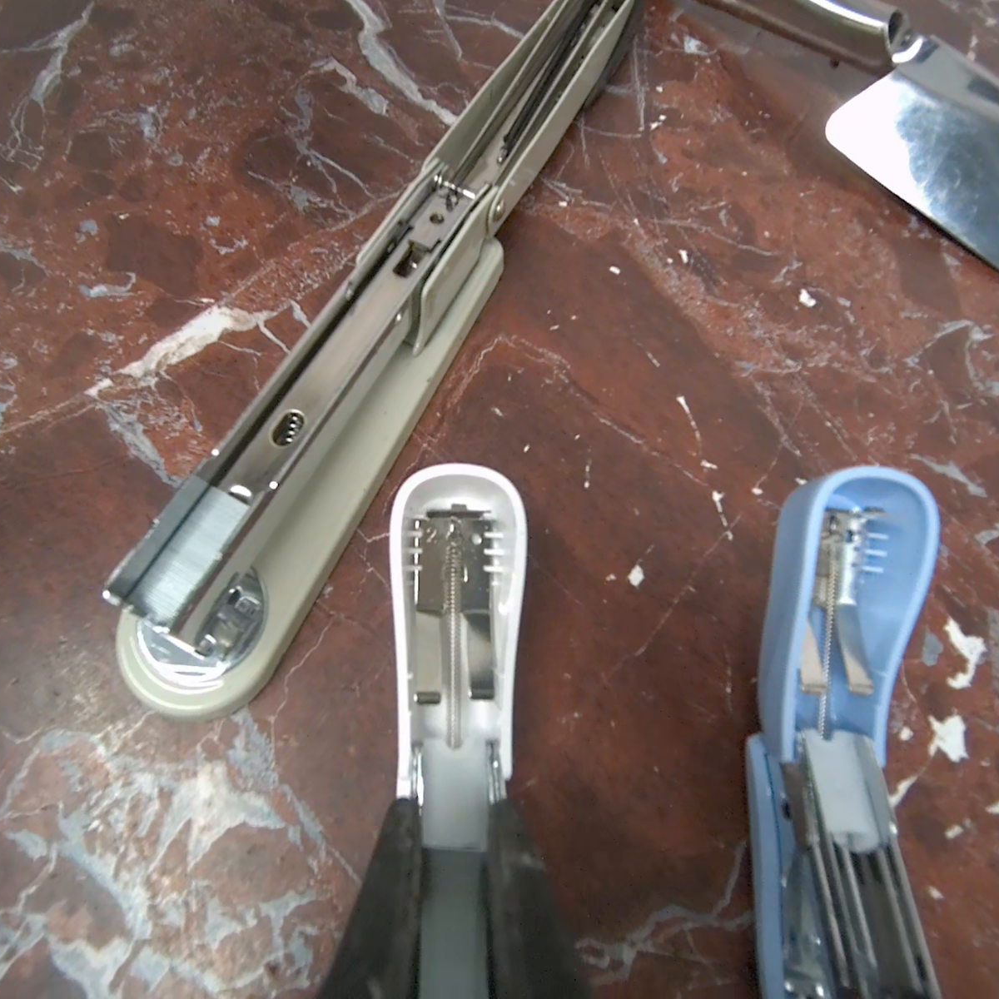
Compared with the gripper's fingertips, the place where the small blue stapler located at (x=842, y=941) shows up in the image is lower.
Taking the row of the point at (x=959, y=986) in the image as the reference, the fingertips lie above it.
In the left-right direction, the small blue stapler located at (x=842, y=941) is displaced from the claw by 76 millimetres to the right.
